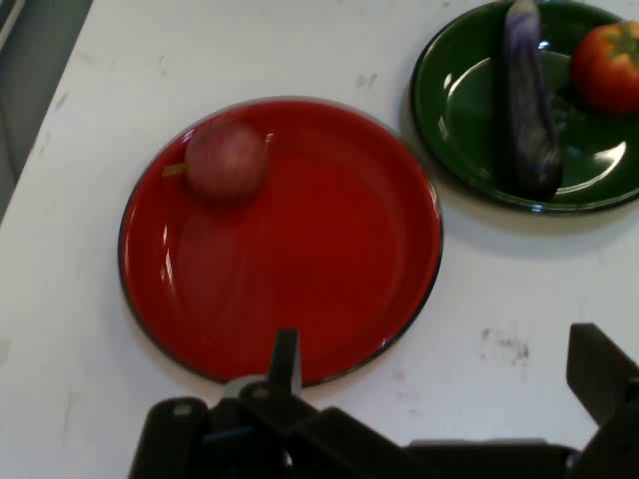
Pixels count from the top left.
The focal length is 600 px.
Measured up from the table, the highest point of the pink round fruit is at 5.7 cm.
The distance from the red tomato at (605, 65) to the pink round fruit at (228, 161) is 30.8 cm.
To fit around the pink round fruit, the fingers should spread 6.5 cm.
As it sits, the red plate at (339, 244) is 3.4 cm tall.
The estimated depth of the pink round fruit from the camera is 47.0 cm.
